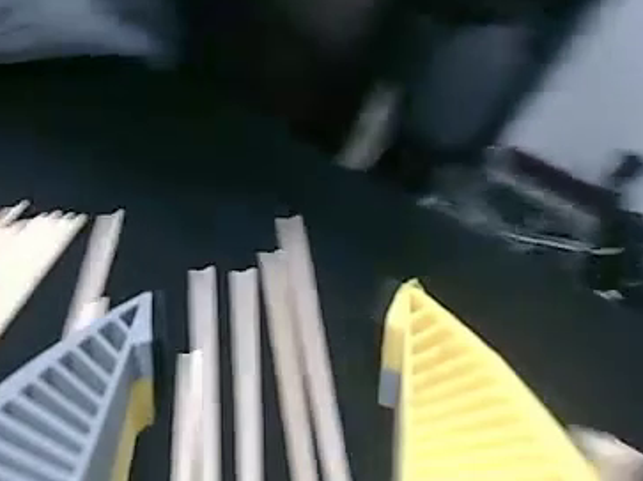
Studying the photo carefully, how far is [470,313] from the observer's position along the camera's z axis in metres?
0.496

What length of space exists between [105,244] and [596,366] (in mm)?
307

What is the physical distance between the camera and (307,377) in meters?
0.391

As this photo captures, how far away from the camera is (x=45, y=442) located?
3.62 inches

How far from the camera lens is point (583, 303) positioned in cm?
55.0

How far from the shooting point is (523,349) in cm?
49.9

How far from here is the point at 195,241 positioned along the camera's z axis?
409mm

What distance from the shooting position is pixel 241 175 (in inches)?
18.06

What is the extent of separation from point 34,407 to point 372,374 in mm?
324

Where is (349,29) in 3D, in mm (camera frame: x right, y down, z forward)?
(20, -147, 556)

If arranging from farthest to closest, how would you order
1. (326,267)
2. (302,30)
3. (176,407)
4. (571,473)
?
(302,30)
(326,267)
(176,407)
(571,473)

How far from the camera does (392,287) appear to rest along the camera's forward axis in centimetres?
45.8

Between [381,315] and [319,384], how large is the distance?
2.54 inches

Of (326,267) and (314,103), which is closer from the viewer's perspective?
(326,267)

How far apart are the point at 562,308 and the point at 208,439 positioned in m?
0.279

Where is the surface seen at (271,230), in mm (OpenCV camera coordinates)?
(-27, -5, 442)

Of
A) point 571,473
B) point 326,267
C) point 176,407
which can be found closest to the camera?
point 571,473

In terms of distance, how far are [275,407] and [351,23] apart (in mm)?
291

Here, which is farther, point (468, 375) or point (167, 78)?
point (167, 78)

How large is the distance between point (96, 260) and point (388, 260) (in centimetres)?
17.5

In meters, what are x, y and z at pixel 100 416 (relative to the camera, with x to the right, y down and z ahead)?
(-0.027, 0.021, 0.098)

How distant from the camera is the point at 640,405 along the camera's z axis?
517mm

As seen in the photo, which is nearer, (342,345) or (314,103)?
(342,345)
